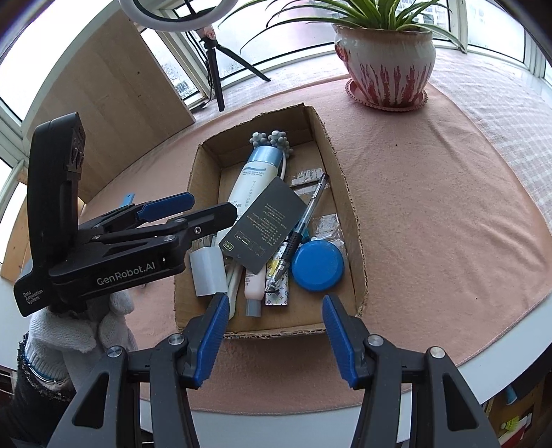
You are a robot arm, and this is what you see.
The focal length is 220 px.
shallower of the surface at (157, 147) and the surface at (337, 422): The surface at (337, 422)
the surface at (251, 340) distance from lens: 20.4 cm
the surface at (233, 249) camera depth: 21.3 cm
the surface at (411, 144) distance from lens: 24.9 cm
